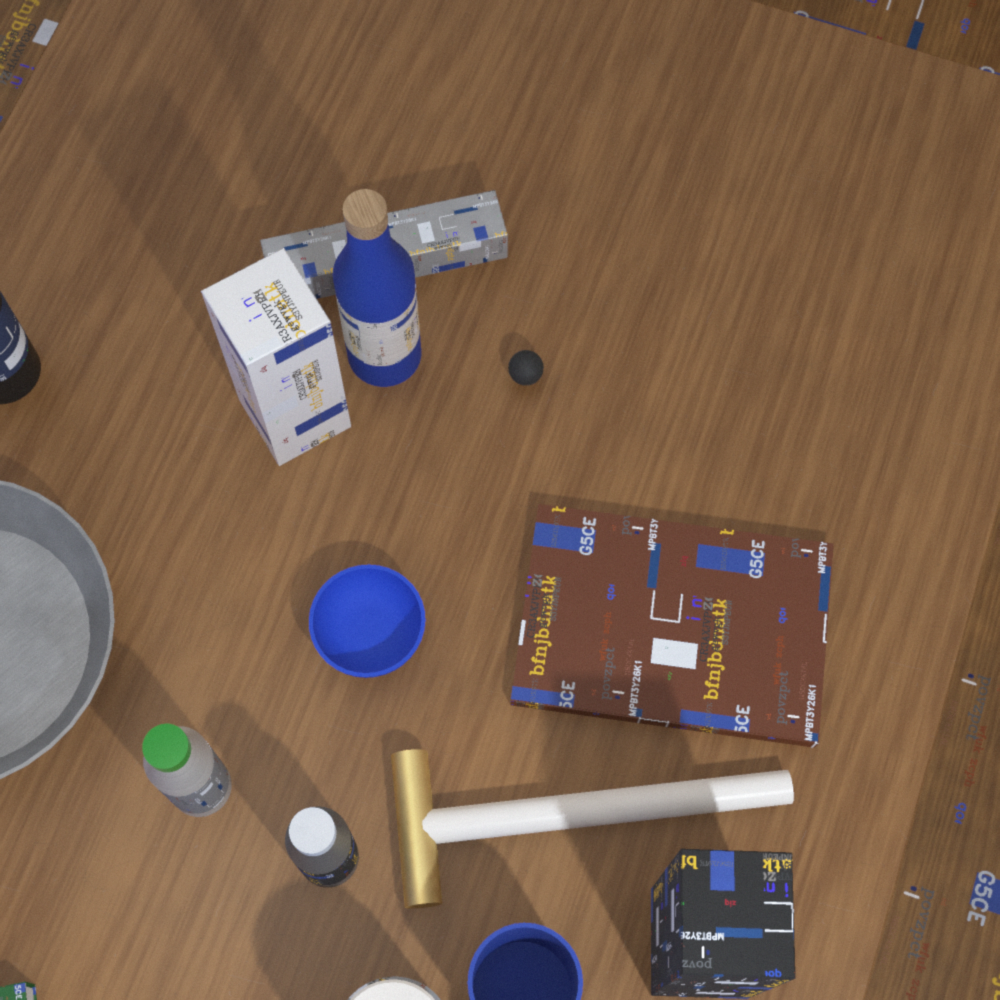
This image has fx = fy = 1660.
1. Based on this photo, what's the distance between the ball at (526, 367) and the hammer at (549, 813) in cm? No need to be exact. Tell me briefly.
~35 centimetres
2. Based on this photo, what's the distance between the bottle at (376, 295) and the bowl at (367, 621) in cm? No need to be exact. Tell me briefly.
~25 centimetres
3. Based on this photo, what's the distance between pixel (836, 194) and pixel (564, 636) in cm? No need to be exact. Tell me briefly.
~46 centimetres
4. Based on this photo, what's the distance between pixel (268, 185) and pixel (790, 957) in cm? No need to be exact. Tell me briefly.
~77 centimetres
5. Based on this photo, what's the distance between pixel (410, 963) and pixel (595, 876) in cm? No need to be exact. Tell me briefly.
~15 centimetres
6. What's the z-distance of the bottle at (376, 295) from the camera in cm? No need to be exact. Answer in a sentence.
It's about 120 centimetres away.
